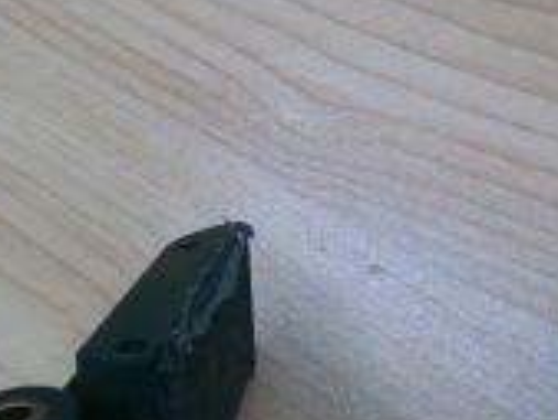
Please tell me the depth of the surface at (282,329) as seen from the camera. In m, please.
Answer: 0.110 m
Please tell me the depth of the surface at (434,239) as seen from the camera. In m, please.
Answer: 0.115 m
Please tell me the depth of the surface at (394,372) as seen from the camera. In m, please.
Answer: 0.104 m
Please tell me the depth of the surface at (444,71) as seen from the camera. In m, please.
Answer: 0.134 m
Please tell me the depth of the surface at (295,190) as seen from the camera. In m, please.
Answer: 0.123 m
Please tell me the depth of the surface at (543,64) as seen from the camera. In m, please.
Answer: 0.132 m
